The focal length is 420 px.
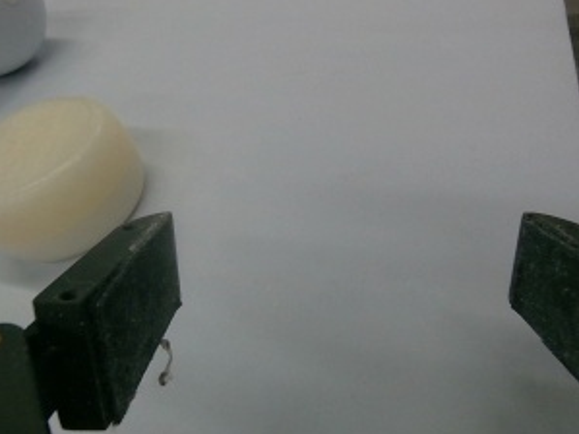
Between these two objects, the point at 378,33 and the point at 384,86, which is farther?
the point at 378,33

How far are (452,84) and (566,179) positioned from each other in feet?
0.211

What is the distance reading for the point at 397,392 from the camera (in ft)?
0.346

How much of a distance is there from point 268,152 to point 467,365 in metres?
0.110

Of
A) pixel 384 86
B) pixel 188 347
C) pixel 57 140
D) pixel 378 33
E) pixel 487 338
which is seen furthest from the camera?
pixel 378 33

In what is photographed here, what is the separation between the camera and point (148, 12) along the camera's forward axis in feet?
0.989

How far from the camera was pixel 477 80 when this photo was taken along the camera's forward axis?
0.560ft

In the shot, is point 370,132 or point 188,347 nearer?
point 188,347

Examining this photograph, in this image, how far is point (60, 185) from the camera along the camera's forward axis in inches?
5.69

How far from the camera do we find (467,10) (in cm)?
20.4

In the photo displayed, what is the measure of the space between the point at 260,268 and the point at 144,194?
0.224 feet

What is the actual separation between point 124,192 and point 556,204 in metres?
0.149

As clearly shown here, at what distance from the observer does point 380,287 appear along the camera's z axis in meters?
0.125

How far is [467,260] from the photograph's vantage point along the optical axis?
0.402 feet

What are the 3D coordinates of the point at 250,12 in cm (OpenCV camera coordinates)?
(-2.4, -12.7, 26.2)

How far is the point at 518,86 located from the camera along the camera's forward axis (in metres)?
0.162

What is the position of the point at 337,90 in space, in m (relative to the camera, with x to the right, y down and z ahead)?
(0.022, -0.058, 0.190)

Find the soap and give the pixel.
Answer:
(47, 179)
